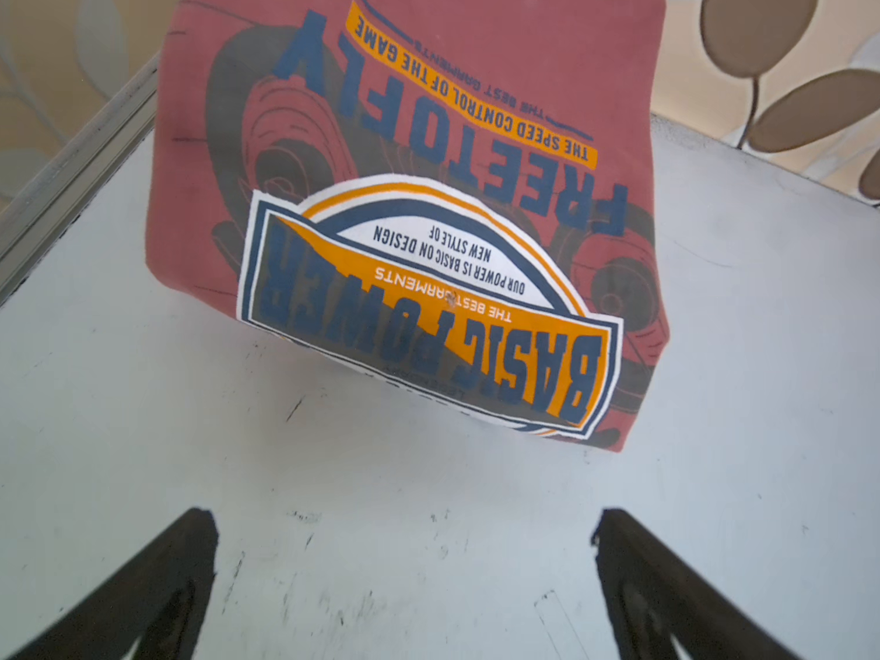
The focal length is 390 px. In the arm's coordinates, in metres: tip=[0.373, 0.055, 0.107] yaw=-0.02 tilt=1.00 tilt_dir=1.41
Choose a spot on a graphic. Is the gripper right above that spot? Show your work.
Graphic: at (425, 300)
Spot straight below the gripper: (355, 540)
Error right in the image ≈ 0.017 m
Error up in the image ≈ 0.085 m
Image right, in the arm's axes = (cos(yaw), sin(yaw)) = (cos(-0.02), sin(-0.02)) = (1.000, -0.020)
Image up, in the arm's axes = (-sin(yaw), cos(yaw)) = (0.020, 1.000)
Move = error right × image right + error up × image up = 0.017 × (1.000, -0.020) + 0.085 × (0.020, 1.000) = (0.019, 0.085) m
New position = tip + move = (0.373, 0.055) + (0.019, 0.085) = (0.392, 0.140) m
Length of the move = √(0.019² + 0.085²) = 0.087 m
Lined up (within 0.02 m)? 0.087 ≥ 0.02, so no
